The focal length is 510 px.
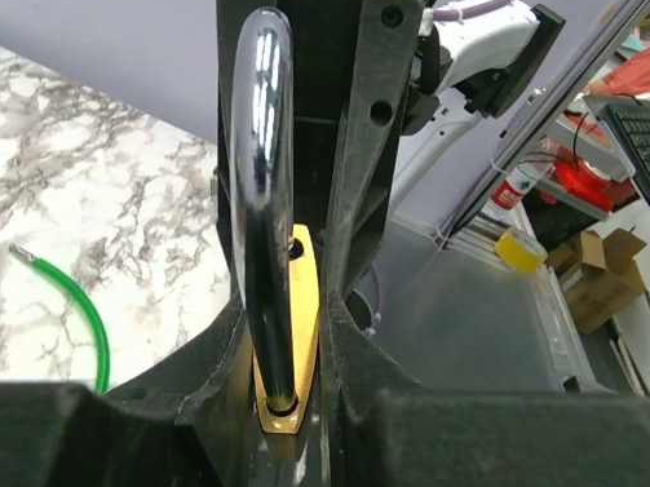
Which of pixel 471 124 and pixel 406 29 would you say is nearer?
pixel 406 29

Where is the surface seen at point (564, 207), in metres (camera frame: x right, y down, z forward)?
(0.703, -0.107, 1.499)

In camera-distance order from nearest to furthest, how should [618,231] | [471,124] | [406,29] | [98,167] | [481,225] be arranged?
[406,29]
[471,124]
[98,167]
[481,225]
[618,231]

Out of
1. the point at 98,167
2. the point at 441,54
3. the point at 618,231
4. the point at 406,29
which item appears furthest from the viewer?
the point at 618,231

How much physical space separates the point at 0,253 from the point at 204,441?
589 mm

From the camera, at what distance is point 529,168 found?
1056 millimetres

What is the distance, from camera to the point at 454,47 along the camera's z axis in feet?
1.204

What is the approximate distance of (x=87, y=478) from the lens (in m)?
0.037

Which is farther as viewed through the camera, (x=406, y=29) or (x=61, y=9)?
(x=61, y=9)

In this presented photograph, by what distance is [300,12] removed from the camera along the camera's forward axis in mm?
184

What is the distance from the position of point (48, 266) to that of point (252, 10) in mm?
480

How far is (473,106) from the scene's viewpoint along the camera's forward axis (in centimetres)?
52.7

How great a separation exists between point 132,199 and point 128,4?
31.4cm

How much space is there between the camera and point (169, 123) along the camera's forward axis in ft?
2.874

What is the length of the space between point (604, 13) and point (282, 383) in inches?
31.81

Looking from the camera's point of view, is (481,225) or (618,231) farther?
(618,231)

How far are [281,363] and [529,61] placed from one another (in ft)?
1.578

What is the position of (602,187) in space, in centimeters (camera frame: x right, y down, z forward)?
(79.7, -15.9, 146.0)

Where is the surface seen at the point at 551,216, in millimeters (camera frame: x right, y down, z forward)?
(685, -82, 1544)

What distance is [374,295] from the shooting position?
0.778m

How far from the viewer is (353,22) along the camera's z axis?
0.184 meters

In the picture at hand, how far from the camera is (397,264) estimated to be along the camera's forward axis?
0.863m

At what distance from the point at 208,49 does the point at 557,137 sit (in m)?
0.587
